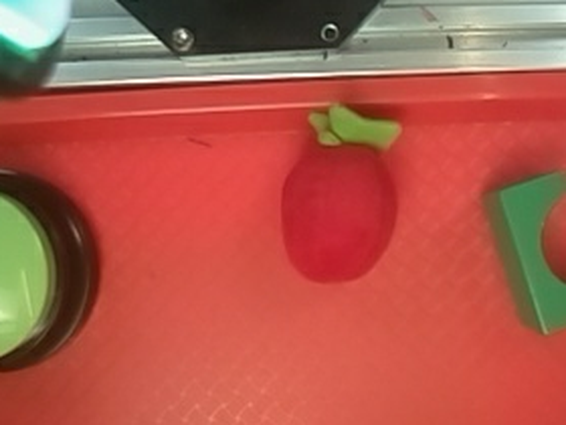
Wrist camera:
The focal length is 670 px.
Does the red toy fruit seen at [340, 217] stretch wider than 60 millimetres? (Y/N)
N
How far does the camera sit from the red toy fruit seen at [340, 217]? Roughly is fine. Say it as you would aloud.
Two hundred forty-seven millimetres
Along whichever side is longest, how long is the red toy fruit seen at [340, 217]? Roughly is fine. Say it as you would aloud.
Sixty-six millimetres
